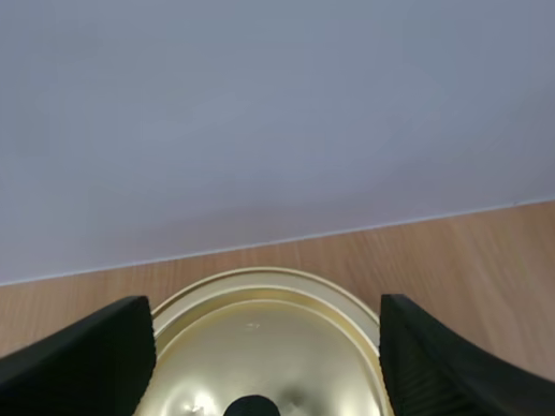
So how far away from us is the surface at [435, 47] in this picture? 18.3 centimetres
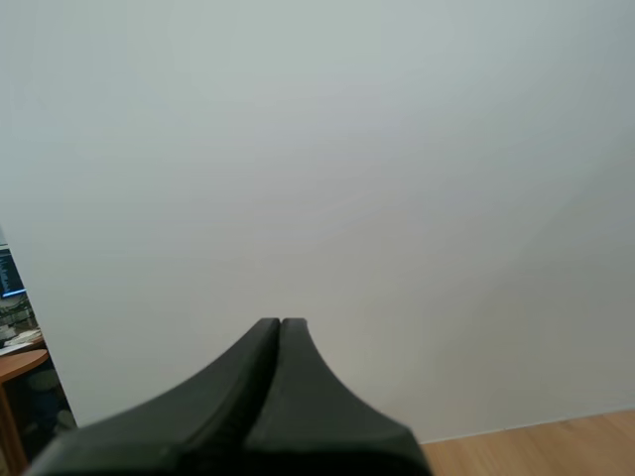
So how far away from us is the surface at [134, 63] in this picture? 46.7 centimetres
